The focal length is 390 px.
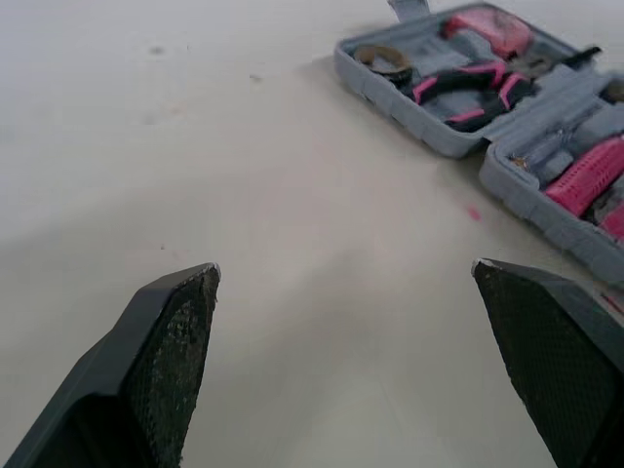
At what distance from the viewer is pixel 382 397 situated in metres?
0.139

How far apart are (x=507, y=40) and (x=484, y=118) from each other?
0.123 m

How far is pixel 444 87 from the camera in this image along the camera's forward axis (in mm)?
254

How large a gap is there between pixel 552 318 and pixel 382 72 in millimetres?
217

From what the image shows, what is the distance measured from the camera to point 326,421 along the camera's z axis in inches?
5.12

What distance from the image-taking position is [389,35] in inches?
11.03

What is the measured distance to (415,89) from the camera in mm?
239

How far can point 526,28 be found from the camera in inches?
12.58

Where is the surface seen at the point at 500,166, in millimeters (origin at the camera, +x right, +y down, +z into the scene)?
(100, -38, 204)

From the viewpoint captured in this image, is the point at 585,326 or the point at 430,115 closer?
the point at 585,326

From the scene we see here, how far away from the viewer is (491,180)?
209mm

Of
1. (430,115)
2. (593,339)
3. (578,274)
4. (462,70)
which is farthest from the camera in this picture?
(462,70)

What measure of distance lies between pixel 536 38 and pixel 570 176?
0.180 meters

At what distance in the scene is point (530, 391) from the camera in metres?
0.077

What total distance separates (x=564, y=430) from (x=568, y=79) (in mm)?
300

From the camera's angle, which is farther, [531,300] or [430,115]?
[430,115]

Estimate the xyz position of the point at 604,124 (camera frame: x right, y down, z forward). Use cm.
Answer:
(19.4, -7.6, 25.2)

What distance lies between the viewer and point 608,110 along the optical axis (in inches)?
10.43

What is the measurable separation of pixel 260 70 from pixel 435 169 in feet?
0.442

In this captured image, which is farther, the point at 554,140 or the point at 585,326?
the point at 554,140

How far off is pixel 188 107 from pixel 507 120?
0.193 m

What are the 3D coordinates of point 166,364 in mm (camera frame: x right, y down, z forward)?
(-26, 22, 67)

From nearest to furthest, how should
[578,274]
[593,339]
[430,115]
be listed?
[593,339] < [578,274] < [430,115]
